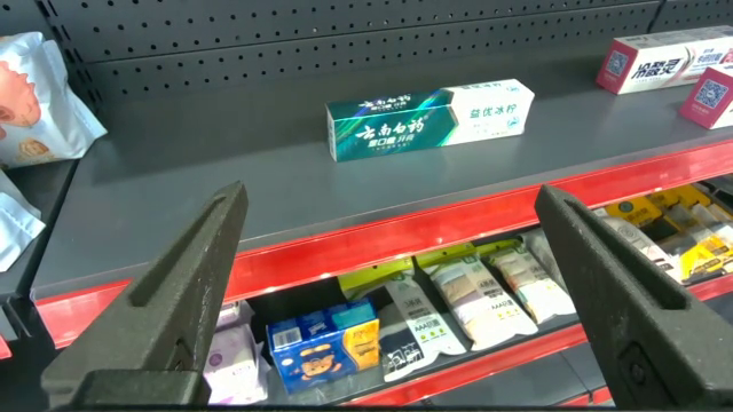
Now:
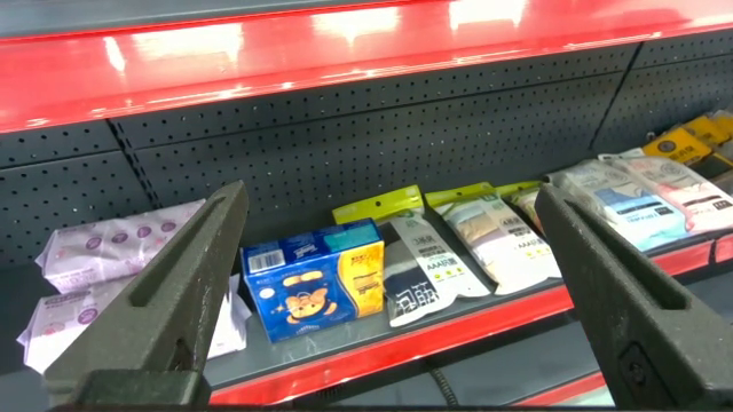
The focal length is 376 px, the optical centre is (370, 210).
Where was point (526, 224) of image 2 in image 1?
[499, 286]
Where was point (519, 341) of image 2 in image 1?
hidden
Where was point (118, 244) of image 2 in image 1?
hidden
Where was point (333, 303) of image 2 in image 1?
[339, 364]
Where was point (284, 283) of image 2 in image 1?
[301, 354]
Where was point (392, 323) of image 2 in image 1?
[385, 378]
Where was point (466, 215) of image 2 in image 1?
[449, 277]
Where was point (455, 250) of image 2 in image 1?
[439, 309]
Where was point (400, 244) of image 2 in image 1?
[393, 306]
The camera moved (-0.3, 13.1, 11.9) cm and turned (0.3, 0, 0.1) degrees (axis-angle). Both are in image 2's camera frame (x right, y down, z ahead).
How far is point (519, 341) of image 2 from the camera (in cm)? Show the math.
Match in image 1: hidden, so can't triangulate
Depth ≈ 92.9 cm
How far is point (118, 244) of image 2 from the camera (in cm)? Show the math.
Match in image 1: hidden, so can't triangulate
Depth ≈ 52.8 cm
